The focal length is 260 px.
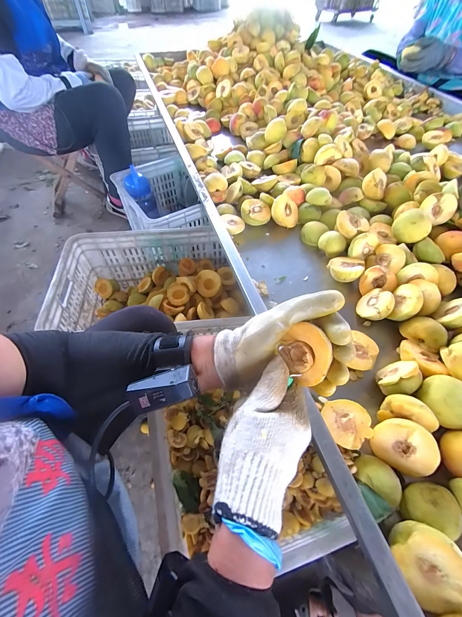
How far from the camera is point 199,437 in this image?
0.517 meters

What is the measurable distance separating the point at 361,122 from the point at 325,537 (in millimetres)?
1174

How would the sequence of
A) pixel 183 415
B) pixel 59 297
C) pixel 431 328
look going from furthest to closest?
pixel 59 297, pixel 183 415, pixel 431 328

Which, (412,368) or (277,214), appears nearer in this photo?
(412,368)

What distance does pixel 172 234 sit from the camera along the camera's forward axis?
2.630 ft

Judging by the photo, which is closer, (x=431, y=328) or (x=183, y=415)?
(x=431, y=328)

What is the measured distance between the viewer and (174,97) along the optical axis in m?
1.066

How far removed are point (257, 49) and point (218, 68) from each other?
7.25 inches

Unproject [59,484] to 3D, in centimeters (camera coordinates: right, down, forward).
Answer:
(-14.1, 14.4, 21.5)

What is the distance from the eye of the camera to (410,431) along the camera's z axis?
0.302 meters

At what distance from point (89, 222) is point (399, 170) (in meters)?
1.286

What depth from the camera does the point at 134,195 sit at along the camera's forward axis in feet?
3.256

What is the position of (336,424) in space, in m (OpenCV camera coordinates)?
(0.133, 0.147, 0.330)

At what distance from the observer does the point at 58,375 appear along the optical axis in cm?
27.4

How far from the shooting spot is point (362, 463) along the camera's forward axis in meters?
0.317

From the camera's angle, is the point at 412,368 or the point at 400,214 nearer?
the point at 412,368

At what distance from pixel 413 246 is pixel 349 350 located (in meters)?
0.431

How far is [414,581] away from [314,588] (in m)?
0.426

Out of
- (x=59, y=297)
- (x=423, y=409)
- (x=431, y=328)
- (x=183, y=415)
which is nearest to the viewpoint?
(x=423, y=409)

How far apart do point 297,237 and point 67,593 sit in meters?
0.613

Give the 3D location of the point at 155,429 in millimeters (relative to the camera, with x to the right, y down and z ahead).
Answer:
(-135, 217, 469)

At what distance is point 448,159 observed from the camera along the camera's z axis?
2.471 ft

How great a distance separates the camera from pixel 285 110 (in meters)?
0.908
